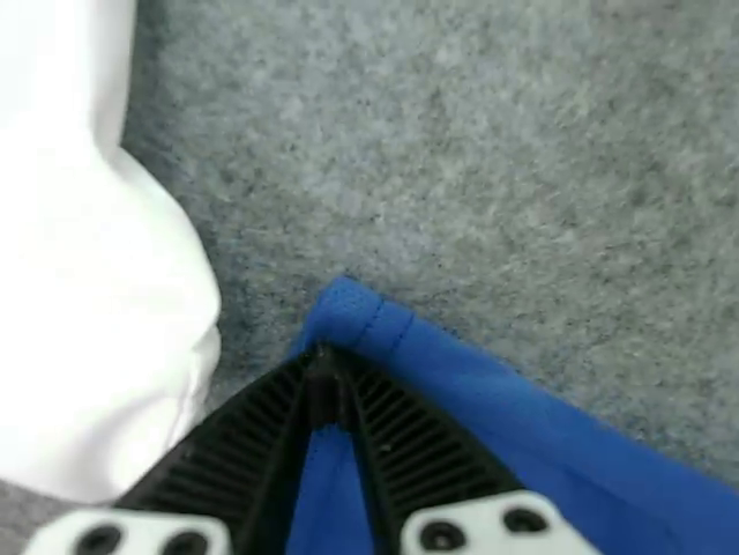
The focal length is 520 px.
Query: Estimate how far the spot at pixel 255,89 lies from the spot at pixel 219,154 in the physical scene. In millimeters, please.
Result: 15 mm.
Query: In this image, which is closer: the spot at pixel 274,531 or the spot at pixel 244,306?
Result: The spot at pixel 274,531.
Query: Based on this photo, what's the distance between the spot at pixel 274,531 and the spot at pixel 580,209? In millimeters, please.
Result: 89 mm.
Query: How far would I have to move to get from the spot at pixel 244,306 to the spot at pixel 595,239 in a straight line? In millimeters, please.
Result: 81 mm.
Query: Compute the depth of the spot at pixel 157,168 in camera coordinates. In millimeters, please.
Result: 109 mm.
